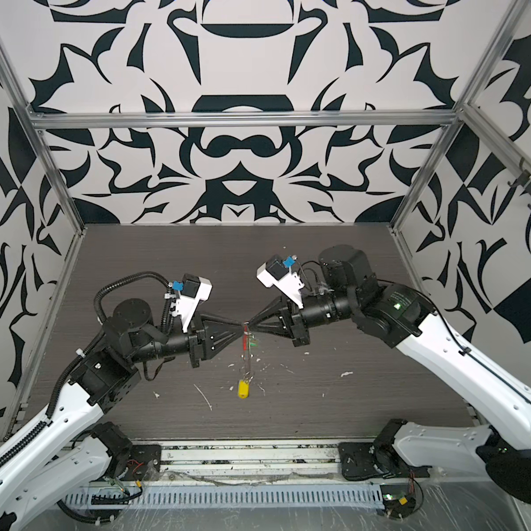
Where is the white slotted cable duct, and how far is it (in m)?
(330, 495), 0.717 m
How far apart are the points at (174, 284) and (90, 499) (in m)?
0.535
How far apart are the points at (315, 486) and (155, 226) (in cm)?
91.6
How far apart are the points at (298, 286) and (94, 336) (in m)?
0.344
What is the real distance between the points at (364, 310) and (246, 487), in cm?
49.2
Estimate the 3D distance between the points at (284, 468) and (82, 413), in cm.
49.6
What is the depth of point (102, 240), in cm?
123.8
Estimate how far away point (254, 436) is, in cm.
79.1
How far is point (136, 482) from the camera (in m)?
0.699
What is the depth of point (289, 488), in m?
0.726
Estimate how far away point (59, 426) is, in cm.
46.1
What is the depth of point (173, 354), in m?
0.567
